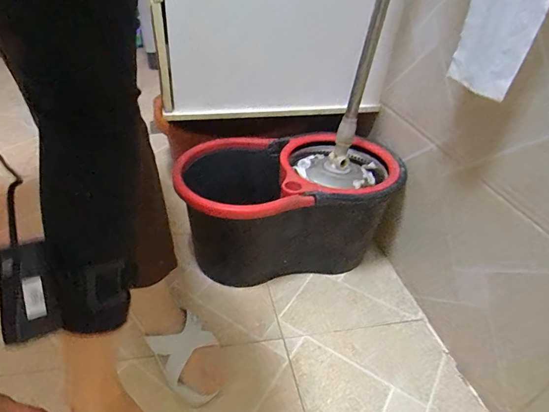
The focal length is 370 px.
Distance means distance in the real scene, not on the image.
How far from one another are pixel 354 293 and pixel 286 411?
0.924ft

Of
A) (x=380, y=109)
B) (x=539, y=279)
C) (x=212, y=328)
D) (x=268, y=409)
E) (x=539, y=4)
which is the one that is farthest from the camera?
(x=380, y=109)

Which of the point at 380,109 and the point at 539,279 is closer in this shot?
the point at 539,279

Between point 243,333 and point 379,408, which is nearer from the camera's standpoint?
point 379,408

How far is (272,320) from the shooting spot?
677 millimetres

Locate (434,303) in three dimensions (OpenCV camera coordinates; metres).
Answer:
(0.288, 0.178, 0.697)

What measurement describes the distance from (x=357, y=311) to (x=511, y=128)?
0.397 m

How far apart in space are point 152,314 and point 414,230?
0.508 metres

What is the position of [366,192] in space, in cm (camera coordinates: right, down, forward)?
(15.1, -2.3, 63.1)

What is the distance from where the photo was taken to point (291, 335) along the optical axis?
65.7cm

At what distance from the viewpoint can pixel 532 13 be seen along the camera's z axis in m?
0.397

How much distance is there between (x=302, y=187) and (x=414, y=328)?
332 mm

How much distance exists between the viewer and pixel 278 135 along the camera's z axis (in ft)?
2.521

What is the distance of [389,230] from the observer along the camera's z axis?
2.670ft

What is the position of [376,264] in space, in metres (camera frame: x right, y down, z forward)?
(0.218, 0.127, 0.813)

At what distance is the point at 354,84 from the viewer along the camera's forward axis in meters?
0.664

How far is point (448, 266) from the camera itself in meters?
0.643

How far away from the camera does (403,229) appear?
2.525 feet

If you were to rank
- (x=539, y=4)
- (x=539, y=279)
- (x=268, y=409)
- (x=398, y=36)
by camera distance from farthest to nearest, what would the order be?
(x=398, y=36), (x=268, y=409), (x=539, y=279), (x=539, y=4)

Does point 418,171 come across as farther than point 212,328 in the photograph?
Yes

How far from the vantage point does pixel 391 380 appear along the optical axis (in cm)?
61.4

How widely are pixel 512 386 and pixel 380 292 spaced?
9.89 inches

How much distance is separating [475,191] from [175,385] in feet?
1.749
